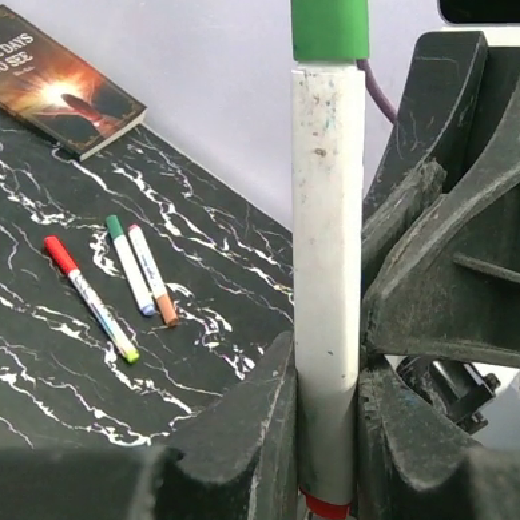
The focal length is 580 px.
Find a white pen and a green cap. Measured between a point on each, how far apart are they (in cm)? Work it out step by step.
White pen: at (328, 257), depth ≈ 10.6 cm
Green cap: at (328, 4), depth ≈ 9.0 cm
Gap in the image plane ≈ 3.9 cm
Depth gap = 10.6 - 9.0 = 1.6 cm
Straight-line distance = √(gap in the image plane² + depth gap²) = √(3.9² + 1.6²) = 4.2 cm
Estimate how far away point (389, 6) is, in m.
0.648
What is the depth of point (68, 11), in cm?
74.7
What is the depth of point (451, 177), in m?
0.172
